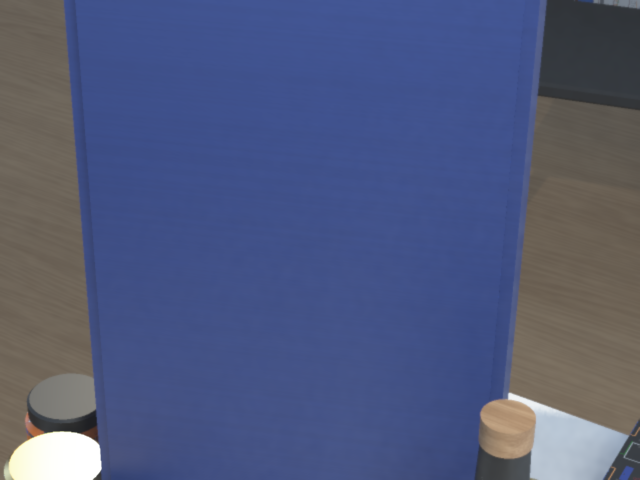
How long would a straight line from point <201, 9> to point <550, 215> be?
(A) 4361 mm
(B) 2578 mm
B

How long would a straight line from point <81, 432> to point <575, 312> be?
(A) 472 mm
(B) 227 mm
(C) 981 mm
(D) 2040 mm
D

How long would a straight line from point <52, 458> to point <315, 223> be?
(A) 520 mm
(B) 301 mm
B

What distance is point <201, 9> from the camera at?
(A) 308 mm
(B) 866 mm
(C) 435 mm
(D) 614 mm
B

Identify the one closer to the camera: point <52, 458> or point <550, 215>.
(A) point <550, 215>
(B) point <52, 458>
B

Quick one: depth of point <12, 479>?
(A) 1076 mm
(B) 689 mm
A

